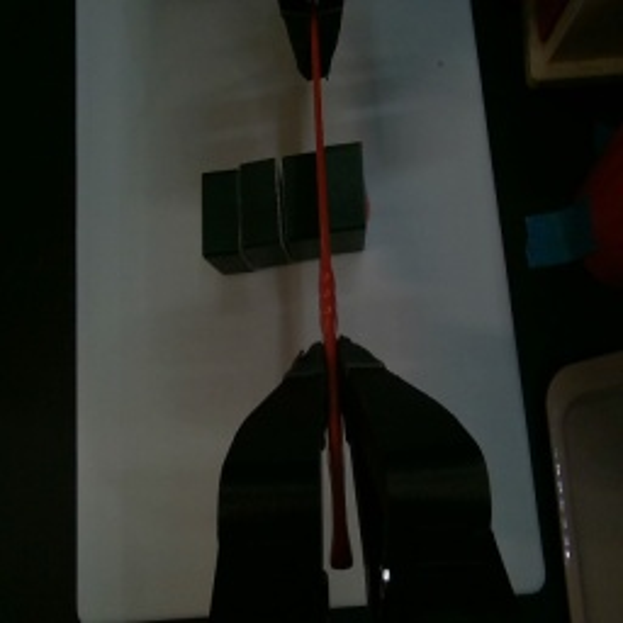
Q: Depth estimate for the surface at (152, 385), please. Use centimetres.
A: ~24.2 centimetres
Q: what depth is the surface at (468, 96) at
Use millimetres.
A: ~241 millimetres
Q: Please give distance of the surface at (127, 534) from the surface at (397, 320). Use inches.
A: ~7.6 inches
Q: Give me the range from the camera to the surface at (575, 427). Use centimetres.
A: ~20.8 centimetres
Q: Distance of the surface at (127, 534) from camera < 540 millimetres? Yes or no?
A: yes
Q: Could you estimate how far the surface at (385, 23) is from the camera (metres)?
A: ~0.253 metres
